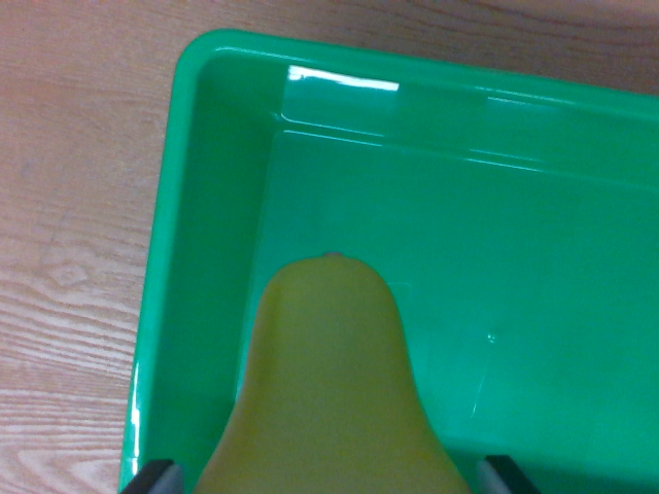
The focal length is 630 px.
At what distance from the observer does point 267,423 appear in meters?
0.109

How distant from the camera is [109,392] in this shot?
1.490 feet

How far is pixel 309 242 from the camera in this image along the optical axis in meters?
0.426

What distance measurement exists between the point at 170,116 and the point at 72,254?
192 millimetres

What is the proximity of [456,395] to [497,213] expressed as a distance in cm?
12.8

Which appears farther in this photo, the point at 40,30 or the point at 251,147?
the point at 40,30

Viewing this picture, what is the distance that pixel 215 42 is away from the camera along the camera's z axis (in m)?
0.286

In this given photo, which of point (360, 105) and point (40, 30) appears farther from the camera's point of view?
point (40, 30)

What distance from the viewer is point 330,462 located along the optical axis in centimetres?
10.2

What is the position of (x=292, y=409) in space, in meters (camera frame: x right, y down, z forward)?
(-0.007, 0.027, 0.109)

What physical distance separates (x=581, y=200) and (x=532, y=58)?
9.7cm

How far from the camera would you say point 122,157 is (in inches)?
16.96

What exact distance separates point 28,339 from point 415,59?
0.338 m

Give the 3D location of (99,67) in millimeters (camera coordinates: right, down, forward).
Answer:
(-157, -125, 423)

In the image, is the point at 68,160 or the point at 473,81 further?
the point at 68,160

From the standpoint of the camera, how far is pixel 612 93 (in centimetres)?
28.1

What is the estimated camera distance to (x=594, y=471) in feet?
1.430
